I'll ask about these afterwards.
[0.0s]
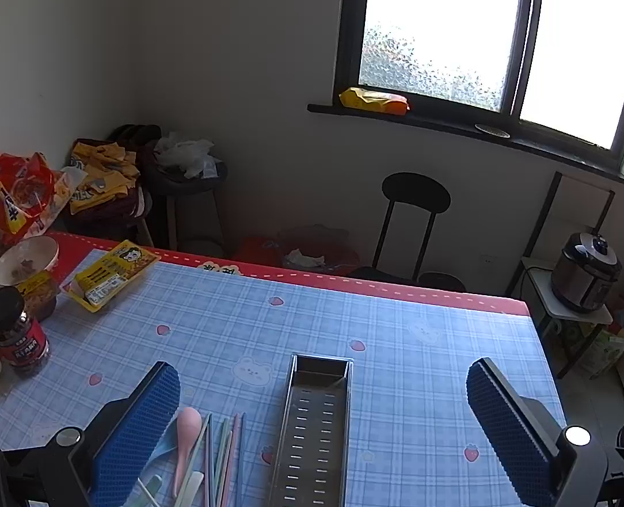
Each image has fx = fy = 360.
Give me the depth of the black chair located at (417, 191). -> about 118.3 centimetres
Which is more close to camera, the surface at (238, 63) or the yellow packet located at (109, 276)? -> the yellow packet located at (109, 276)
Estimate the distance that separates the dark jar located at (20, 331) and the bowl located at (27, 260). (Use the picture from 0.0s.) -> about 36.8 centimetres
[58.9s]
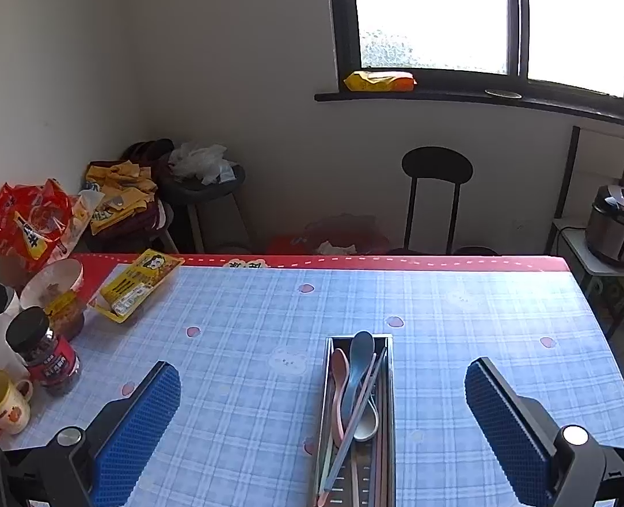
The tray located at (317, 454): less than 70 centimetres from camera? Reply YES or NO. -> YES
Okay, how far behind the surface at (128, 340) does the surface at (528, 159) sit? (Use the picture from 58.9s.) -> about 60.7 centimetres
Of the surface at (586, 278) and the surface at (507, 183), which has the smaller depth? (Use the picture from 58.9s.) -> the surface at (586, 278)
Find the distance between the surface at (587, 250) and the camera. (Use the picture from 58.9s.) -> about 110.0 centimetres
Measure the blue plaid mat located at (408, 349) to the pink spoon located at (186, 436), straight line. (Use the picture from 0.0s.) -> about 40.1 centimetres
